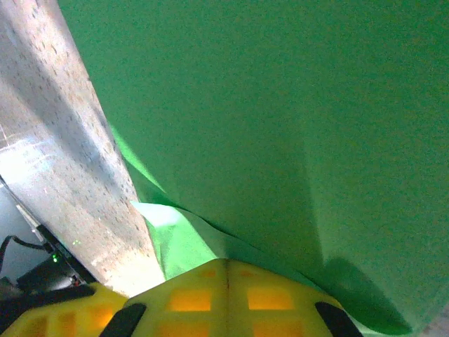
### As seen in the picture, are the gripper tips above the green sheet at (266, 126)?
no

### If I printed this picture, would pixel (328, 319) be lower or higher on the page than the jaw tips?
lower

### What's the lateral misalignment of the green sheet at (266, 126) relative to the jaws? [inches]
right: 0.3

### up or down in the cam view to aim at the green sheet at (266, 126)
up

